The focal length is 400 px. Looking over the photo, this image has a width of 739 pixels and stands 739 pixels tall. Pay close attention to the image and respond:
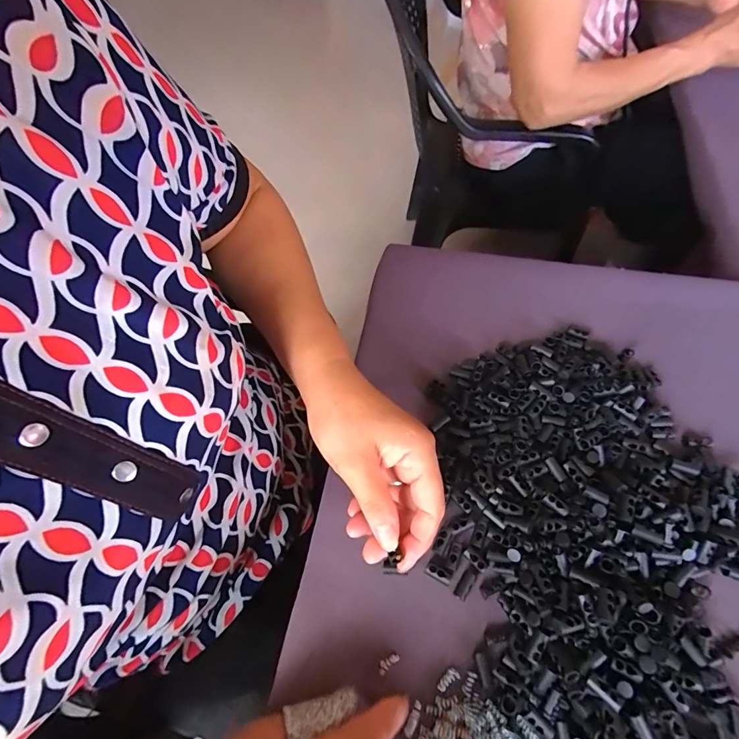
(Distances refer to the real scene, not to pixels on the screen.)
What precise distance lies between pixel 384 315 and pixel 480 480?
6.50 inches

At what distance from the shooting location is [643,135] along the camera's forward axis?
55.5 centimetres

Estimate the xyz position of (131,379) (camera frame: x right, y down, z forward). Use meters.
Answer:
(-0.120, 0.005, 0.207)

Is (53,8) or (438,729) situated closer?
(53,8)

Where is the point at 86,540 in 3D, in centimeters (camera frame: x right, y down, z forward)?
(-13.6, 8.2, 19.7)

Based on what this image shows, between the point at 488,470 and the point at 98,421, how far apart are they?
0.253 metres

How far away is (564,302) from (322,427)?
265 mm

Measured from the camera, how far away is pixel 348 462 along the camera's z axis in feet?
0.819

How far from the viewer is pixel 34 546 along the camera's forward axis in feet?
0.604

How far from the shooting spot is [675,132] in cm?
52.7

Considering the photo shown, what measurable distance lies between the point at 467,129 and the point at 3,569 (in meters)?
0.666

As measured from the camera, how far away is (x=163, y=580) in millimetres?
266

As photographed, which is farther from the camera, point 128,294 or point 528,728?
point 528,728

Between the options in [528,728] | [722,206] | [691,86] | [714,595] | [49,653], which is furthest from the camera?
[691,86]

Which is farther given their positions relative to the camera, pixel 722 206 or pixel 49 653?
pixel 722 206

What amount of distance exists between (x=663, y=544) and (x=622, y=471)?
0.169ft

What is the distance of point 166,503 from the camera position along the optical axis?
22.3 cm

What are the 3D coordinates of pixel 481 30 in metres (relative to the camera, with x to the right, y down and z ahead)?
(0.164, -0.490, 0.576)

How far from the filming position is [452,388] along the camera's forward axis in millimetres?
344

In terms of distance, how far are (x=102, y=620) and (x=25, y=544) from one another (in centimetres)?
5.7

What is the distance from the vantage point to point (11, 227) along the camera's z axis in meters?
0.163

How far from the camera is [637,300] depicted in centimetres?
38.2

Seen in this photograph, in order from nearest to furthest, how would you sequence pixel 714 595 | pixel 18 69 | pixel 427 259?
pixel 18 69 → pixel 714 595 → pixel 427 259
